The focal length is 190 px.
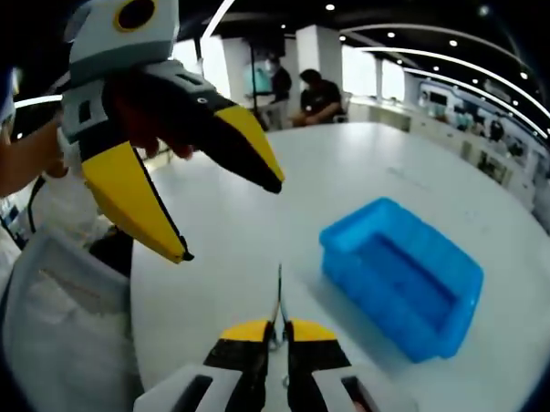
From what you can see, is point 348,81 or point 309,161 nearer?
point 309,161

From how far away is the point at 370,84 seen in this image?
396.4cm

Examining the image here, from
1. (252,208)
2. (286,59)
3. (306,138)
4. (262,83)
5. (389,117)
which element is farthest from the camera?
(286,59)

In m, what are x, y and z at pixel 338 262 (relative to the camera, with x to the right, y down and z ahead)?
(0.059, 0.052, 0.167)

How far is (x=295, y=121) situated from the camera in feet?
6.511

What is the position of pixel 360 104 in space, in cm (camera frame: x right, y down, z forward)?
(129.7, -160.4, 248.5)

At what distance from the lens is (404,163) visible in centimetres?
44.9

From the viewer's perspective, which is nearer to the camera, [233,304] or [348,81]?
[233,304]

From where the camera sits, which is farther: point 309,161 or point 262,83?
point 262,83

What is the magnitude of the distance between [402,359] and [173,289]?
256 millimetres

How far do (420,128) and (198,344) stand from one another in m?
2.723

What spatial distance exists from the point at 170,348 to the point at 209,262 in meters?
0.118

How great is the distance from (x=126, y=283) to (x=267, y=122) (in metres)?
2.233

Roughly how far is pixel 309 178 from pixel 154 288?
33.2 centimetres

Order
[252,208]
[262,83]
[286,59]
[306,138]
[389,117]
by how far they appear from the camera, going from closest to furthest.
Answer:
[252,208], [306,138], [262,83], [389,117], [286,59]

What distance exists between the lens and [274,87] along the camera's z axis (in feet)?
6.271

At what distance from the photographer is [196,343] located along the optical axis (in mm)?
138

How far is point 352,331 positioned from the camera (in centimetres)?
14.0

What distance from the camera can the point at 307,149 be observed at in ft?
1.746

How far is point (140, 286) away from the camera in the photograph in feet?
0.630

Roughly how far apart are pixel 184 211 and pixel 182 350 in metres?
0.245

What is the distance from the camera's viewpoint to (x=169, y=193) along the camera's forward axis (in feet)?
1.286

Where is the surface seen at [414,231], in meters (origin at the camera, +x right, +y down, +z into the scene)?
(0.167, 0.027, 0.187)
